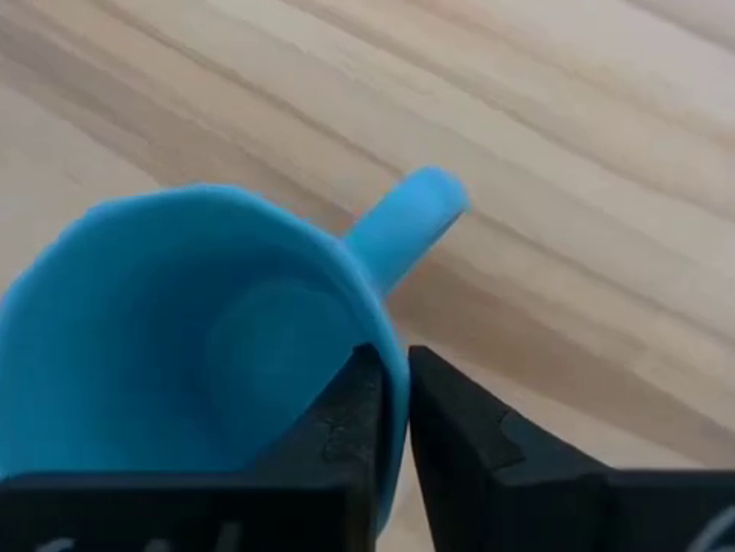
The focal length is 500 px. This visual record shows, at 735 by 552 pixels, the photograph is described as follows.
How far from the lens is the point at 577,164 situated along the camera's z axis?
18.8 centimetres

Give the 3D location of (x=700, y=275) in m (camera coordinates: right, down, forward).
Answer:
(0.119, 0.000, 0.181)

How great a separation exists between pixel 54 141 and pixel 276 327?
0.136m

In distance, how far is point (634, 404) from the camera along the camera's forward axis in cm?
18.1

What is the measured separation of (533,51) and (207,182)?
0.137 meters

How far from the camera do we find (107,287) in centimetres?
12.7

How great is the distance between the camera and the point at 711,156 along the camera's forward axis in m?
0.183

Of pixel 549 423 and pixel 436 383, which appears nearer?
pixel 436 383

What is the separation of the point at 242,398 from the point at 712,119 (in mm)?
196

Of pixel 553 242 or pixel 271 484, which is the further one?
pixel 553 242

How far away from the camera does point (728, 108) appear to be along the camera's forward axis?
183 mm

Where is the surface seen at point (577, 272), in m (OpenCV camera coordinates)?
(0.077, -0.001, 0.185)

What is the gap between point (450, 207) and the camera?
12.1cm

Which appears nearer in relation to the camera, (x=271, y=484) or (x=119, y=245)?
(x=271, y=484)

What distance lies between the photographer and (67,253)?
113mm

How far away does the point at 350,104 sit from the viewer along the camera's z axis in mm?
198

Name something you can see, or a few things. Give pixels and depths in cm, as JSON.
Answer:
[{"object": "blue coffee mug", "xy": [170, 338], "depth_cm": 15.4}, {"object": "handle", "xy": [410, 222], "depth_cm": 11.6}]

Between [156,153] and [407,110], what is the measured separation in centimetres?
10.5
